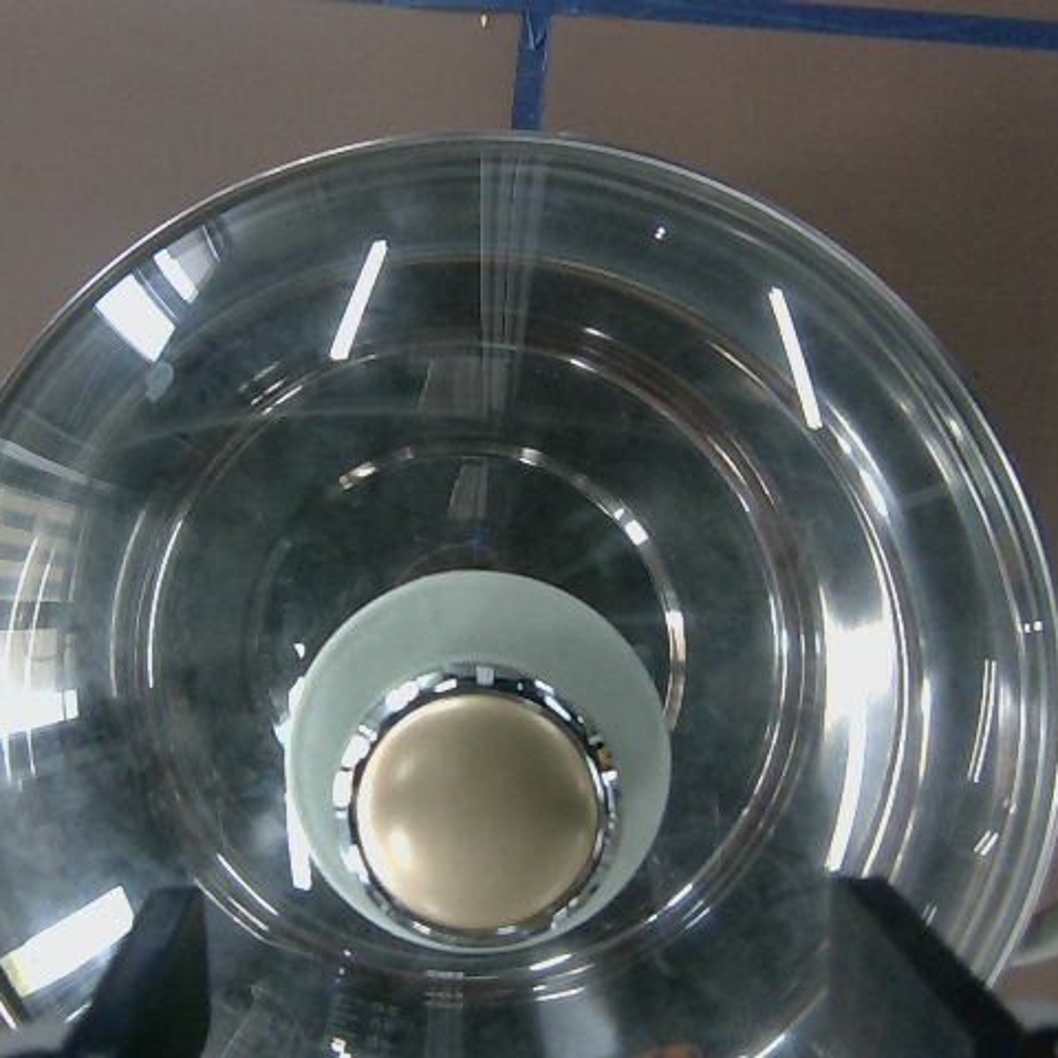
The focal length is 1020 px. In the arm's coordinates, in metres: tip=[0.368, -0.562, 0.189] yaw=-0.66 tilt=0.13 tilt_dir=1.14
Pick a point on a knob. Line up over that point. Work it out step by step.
Knob: at (483, 818)
Spot straight below the gripper: (509, 905)
Gap right in the image ≈ -0.004 m
Gap up in the image ≈ 0.017 m
Image right, in the arm's axes = (cos(yaw), sin(yaw)) = (cos(-0.66), sin(-0.66)) = (0.790, -0.613)
Image up, in the arm's axes = (-sin(yaw), cos(yaw)) = (0.613, 0.790)
Move = gap right * image right + gap up * image up = -0.004 * (0.790, -0.613) + 0.017 * (0.613, 0.790) = (0.007, 0.016) m
Goal = tip + move = (0.368, -0.562) + (0.007, 0.016) = (0.375, -0.546) m
Distance to move = sqrt(0.007^2 + 0.016^2) = 0.017 m
Lined up to begin with (within 0.02 m)? 0.017 < 0.02, so yes
